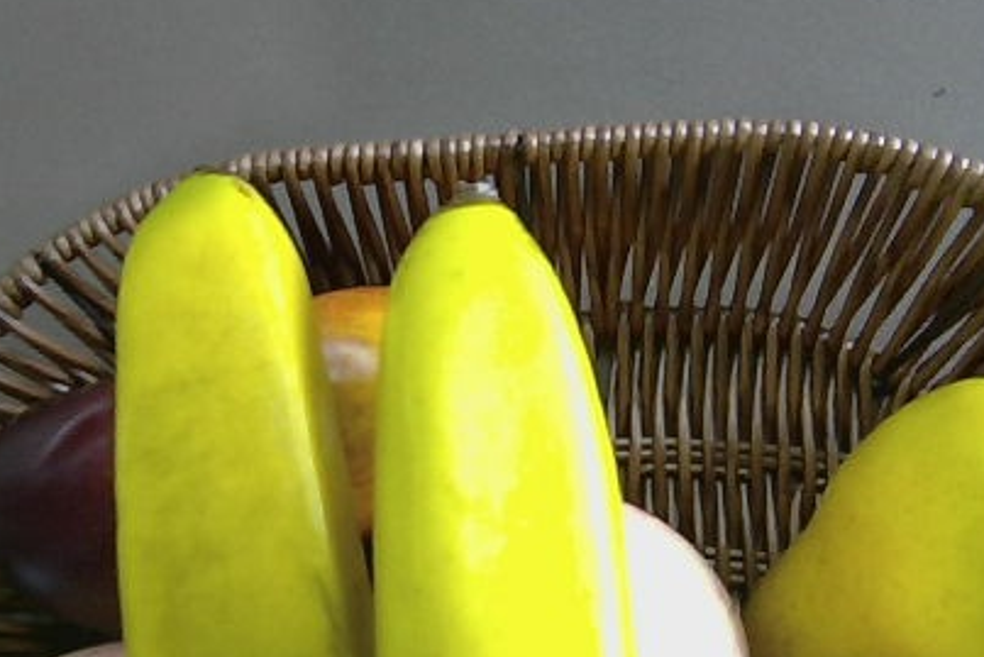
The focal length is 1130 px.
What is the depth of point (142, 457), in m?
0.188
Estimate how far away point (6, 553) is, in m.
0.237
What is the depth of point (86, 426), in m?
0.230
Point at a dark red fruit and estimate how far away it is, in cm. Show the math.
Position in the image: (47, 472)
Edge pixels: (42, 403), (49, 611)
Apparent size = sqrt((49 - 42)^2 + (611 - 403)^2) = 208 px
Physical size ≈ 4.3 cm
Distance from the camera = focal length * physical size / apparent size = 1130 * 4.3 / 208 = 23.4 cm
